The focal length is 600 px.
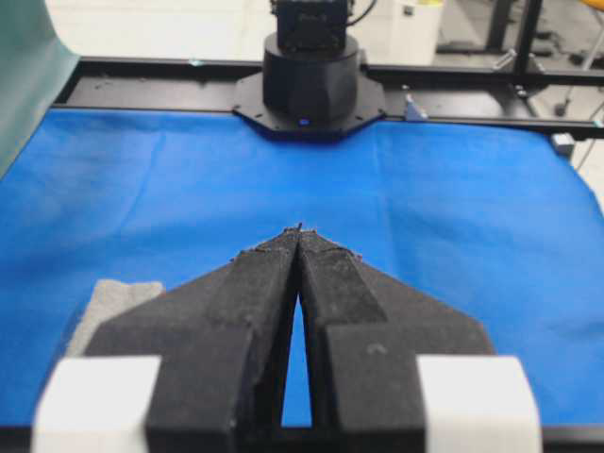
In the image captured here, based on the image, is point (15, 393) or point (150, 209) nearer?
point (15, 393)

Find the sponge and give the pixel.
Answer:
(118, 300)

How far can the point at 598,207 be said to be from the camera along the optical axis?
64.1 cm

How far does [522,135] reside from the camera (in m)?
0.79

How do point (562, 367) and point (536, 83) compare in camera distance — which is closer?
point (562, 367)

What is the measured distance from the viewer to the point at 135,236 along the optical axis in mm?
599

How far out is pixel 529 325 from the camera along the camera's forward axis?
9.7 cm

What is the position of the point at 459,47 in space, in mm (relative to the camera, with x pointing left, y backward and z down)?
(-824, -2951, -861)

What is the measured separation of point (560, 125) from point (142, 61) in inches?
23.46

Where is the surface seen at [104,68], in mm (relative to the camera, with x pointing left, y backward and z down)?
(283, -905, -233)

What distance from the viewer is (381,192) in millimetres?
674

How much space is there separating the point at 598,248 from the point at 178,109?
53.4 cm

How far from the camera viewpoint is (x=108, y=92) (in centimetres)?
85.8

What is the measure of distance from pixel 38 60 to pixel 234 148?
27.7cm

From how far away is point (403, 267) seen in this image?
566 millimetres

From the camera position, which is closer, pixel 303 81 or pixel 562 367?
pixel 562 367

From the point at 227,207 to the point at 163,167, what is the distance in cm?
11.3

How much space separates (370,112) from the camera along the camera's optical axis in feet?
2.55
